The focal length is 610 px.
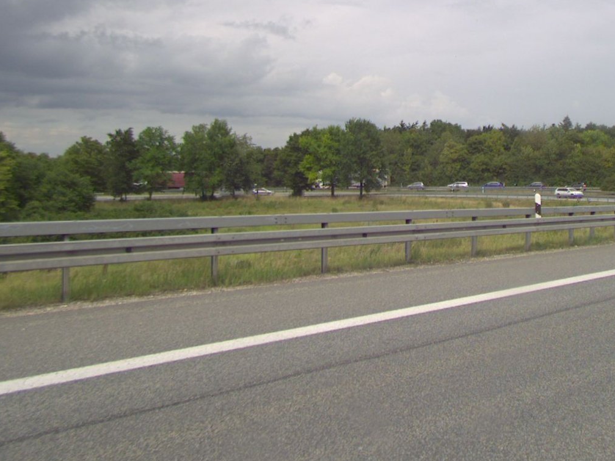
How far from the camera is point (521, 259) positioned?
11.3m

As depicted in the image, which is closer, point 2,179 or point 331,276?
point 331,276

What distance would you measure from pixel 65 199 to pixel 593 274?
5556 centimetres

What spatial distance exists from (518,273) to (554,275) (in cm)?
60

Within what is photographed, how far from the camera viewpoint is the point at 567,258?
1147cm

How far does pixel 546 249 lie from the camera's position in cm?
1365

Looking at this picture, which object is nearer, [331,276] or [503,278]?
[503,278]

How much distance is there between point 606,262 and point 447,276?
3.73 m

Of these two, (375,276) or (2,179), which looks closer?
(375,276)

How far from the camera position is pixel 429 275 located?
378 inches

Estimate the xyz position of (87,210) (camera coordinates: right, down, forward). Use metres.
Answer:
(-21.03, -2.06, 62.88)

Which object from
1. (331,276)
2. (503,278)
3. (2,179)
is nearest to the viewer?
(503,278)

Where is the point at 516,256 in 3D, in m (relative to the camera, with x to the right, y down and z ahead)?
(4.20, 0.53, 11.75)

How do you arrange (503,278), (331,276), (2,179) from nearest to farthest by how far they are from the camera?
(503,278) < (331,276) < (2,179)

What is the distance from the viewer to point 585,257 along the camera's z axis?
1157 centimetres

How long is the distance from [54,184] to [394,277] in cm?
5786

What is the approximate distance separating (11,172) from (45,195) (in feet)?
13.7

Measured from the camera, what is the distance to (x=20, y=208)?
57.3 meters

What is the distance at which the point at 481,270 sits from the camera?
10023 mm

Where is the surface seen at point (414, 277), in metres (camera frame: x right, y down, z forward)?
(1.70, 0.71, 9.35)

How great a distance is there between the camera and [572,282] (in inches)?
344

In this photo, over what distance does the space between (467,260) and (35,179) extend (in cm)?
5743

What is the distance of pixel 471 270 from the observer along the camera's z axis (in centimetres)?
1010
